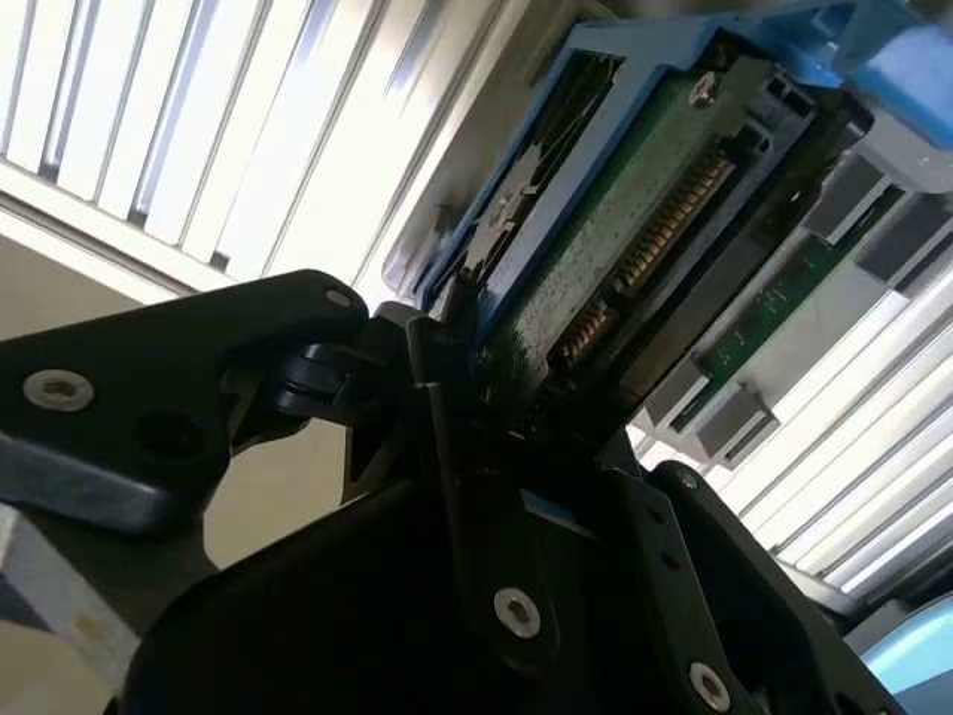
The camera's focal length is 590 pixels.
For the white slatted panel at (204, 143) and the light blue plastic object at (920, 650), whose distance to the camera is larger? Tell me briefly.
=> The light blue plastic object, by depth.
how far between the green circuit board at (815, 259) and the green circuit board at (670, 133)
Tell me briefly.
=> Somewhere around 7.3 in.
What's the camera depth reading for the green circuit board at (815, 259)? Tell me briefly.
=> Depth: 9.9 in.
